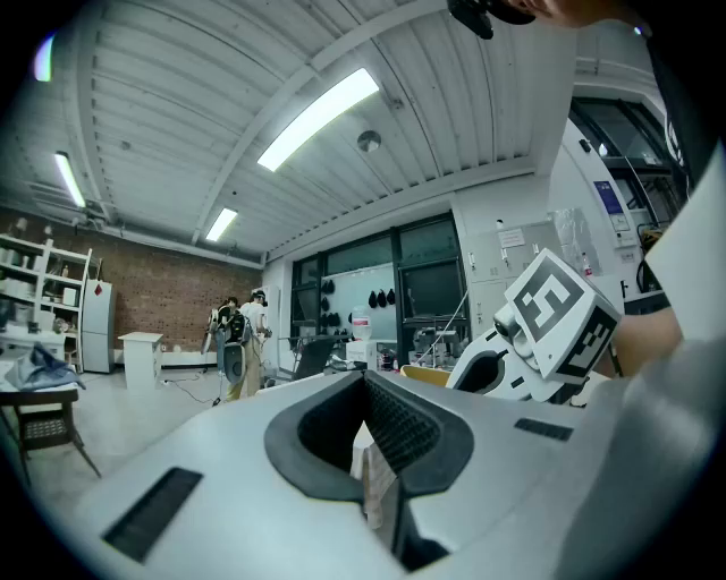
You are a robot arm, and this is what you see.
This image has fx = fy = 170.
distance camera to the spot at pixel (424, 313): 118.4 in
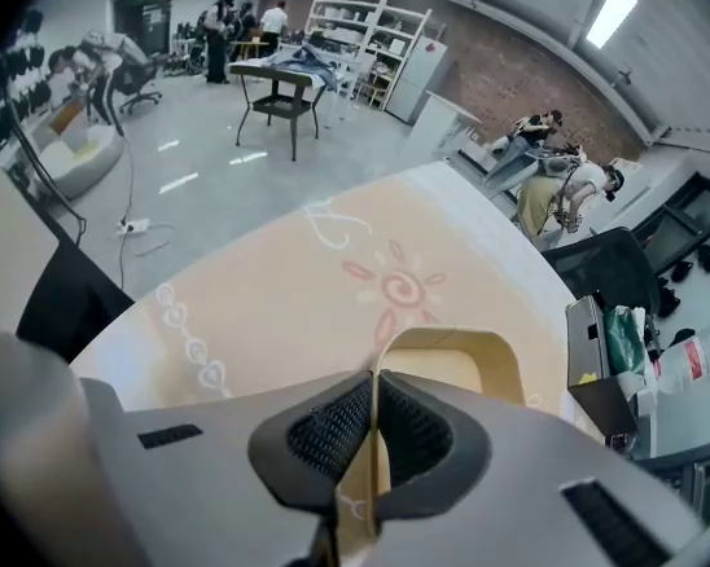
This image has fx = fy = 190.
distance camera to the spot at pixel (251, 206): 58.9 in
